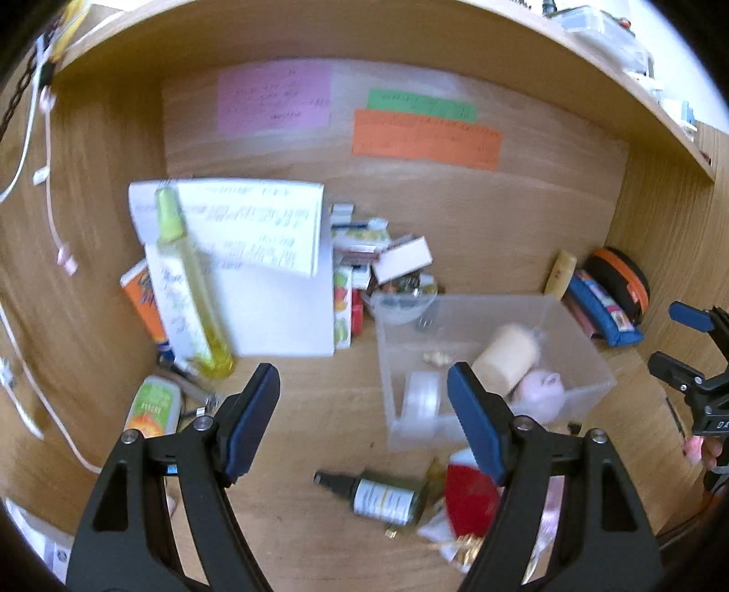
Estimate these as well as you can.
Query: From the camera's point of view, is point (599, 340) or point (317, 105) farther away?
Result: Point (599, 340).
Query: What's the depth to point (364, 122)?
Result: 0.299 metres.
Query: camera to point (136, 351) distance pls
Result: 0.236 metres.
